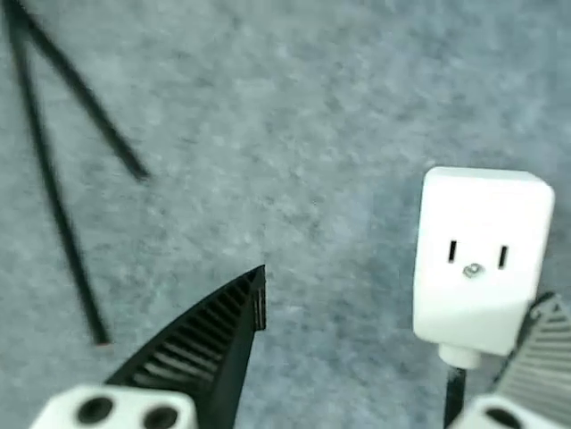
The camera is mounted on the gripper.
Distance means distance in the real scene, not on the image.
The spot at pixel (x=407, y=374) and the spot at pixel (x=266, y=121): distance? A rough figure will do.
Approx. 0.10 m
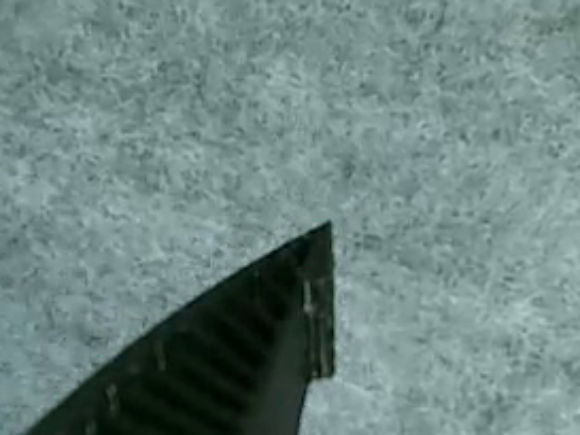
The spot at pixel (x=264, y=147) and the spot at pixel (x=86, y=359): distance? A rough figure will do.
Approx. 0.06 m
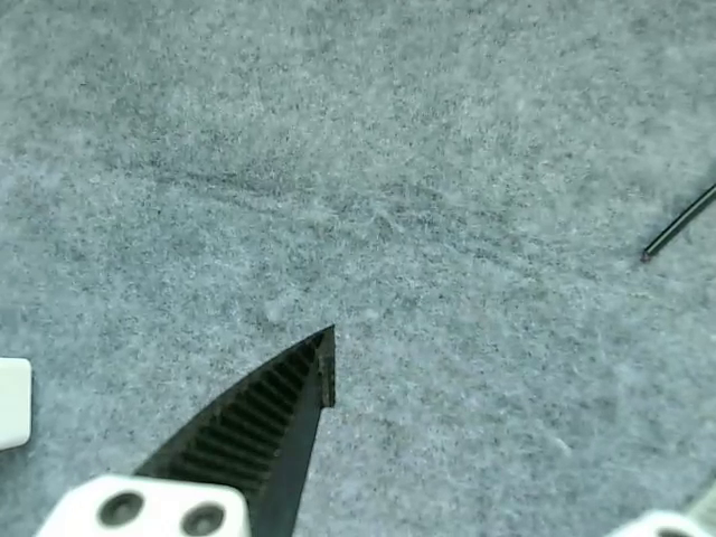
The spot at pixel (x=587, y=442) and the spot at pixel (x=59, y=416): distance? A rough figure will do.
Approx. 0.17 m
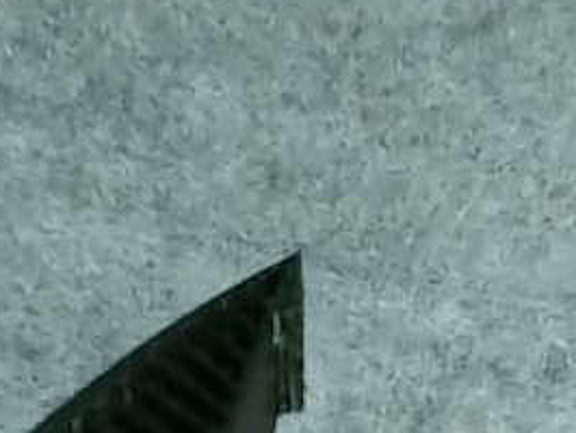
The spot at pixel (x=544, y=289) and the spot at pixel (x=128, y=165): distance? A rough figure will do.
Approx. 0.09 m
